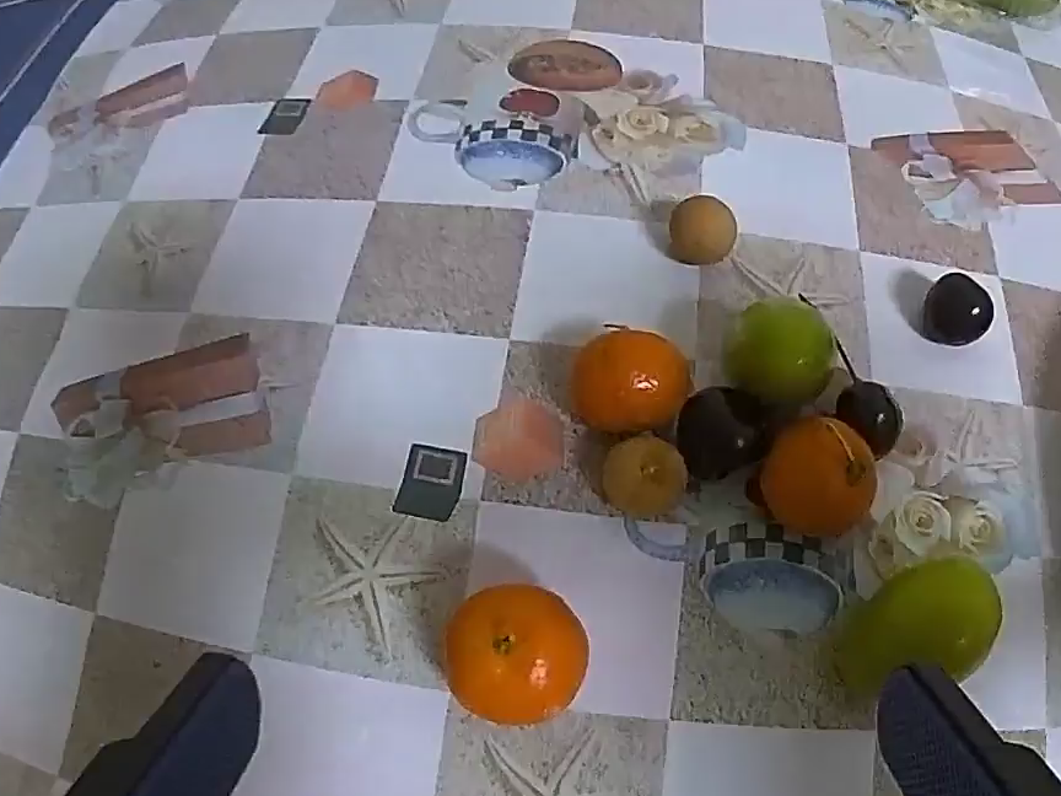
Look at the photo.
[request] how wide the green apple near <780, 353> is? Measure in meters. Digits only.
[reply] 0.034
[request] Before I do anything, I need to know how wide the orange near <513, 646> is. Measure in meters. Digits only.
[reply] 0.039
